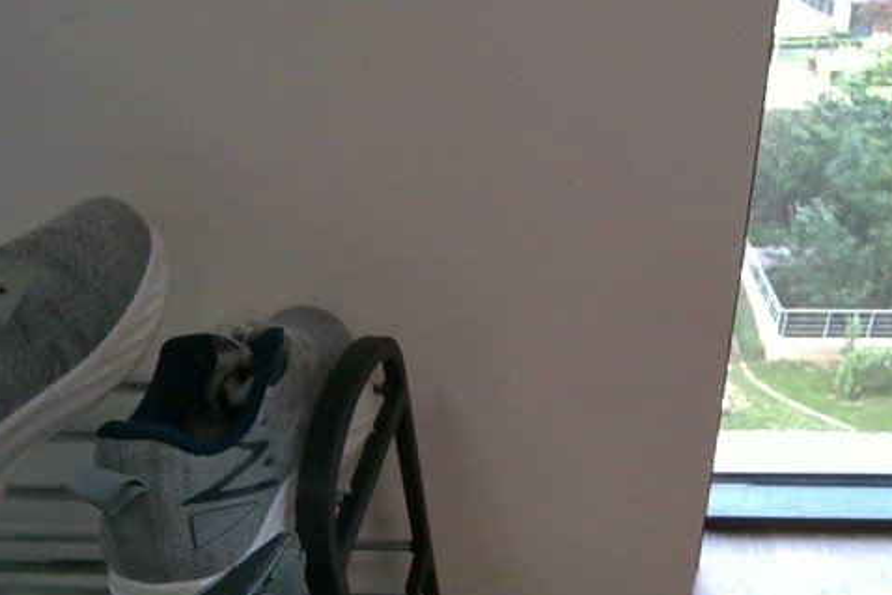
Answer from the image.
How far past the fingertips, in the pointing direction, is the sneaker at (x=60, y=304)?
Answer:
10.6 in
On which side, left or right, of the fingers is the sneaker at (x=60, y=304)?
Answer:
Left
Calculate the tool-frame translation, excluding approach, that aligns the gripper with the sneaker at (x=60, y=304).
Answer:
Left by 10.2 in; down by 3.1 in
